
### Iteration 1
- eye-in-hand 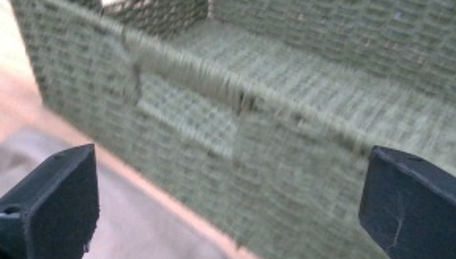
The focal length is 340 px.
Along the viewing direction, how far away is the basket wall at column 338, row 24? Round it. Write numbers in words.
thirty-eight centimetres
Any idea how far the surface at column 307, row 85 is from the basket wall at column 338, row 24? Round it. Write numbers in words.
seven centimetres
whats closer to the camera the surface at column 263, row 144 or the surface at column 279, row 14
the surface at column 263, row 144
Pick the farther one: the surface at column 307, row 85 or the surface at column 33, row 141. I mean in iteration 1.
the surface at column 307, row 85

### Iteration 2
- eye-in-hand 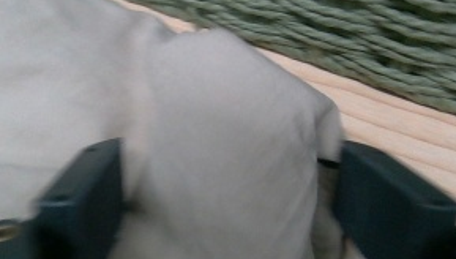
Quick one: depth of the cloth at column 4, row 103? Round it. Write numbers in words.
eleven centimetres
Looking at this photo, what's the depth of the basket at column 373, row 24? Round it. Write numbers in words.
eleven centimetres

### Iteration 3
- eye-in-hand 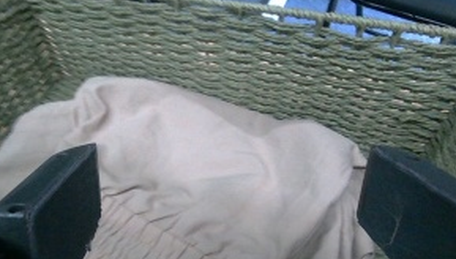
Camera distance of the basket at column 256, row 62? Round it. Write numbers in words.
twenty-eight centimetres
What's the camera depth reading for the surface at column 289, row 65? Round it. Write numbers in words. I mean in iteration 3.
twenty-seven centimetres
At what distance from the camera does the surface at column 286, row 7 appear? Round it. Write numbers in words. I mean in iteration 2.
twelve centimetres
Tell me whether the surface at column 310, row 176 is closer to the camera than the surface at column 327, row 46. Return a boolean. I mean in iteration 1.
true
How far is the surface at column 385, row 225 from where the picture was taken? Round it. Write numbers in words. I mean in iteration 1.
nine centimetres
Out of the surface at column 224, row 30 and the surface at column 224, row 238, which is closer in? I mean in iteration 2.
the surface at column 224, row 238
